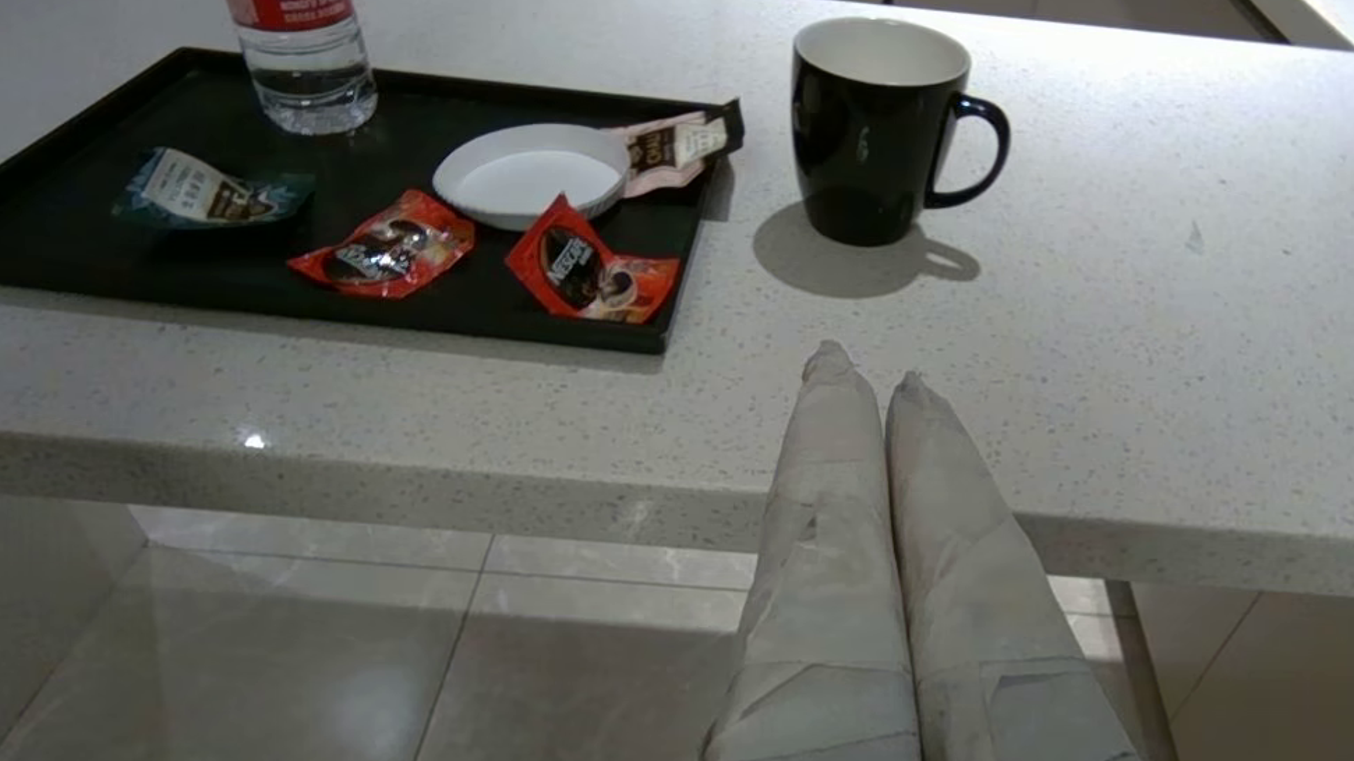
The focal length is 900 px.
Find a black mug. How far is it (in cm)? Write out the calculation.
Position in the image: (876, 137)
Endpoints: (894, 20), (904, 235)
Span in pixels = √((904 − 894)² + (235 − 20)²) = 215 px
Actual span ≈ 10.9 cm
Depth = focal length × actual span / span in pixels = 900 × 10.9 / 215 = 45.6 cm
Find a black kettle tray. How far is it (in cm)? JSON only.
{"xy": [88, 255], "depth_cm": 41.5}
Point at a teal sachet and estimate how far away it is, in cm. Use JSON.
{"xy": [207, 193], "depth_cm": 43.9}
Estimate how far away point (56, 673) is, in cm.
114.7
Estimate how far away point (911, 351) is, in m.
0.431
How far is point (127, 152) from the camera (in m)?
0.482
